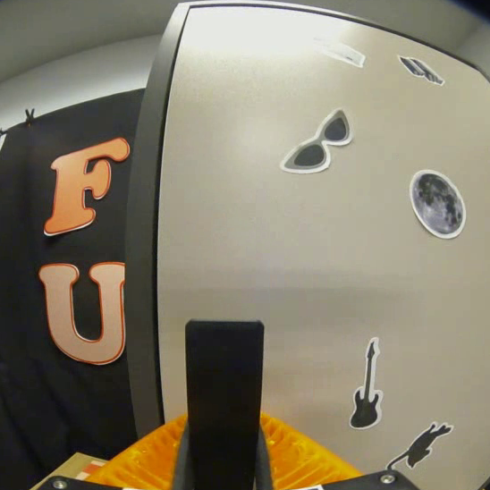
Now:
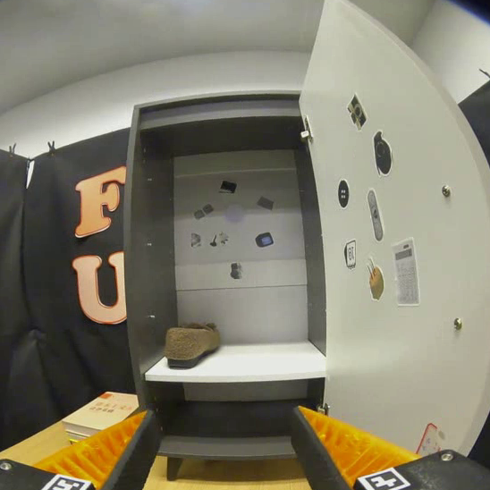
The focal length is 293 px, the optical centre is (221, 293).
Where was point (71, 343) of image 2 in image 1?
[42, 379]
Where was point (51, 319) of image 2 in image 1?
[13, 345]
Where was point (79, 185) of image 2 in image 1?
[56, 162]
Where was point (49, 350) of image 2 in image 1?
[12, 382]
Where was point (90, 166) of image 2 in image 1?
[78, 139]
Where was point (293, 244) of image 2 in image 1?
hidden
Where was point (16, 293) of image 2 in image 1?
out of view
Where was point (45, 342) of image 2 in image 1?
[6, 372]
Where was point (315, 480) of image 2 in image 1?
on the gripper
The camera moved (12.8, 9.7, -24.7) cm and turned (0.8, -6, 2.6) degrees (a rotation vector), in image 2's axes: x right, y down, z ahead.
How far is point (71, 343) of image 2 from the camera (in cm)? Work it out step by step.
Match in image 1: (42, 379)
Lens distortion: too large to triangulate
Depth by eye: about 102.6 cm
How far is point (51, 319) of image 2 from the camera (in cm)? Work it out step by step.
Match in image 1: (13, 345)
Lens distortion: too large to triangulate
Depth by eye: about 102.3 cm
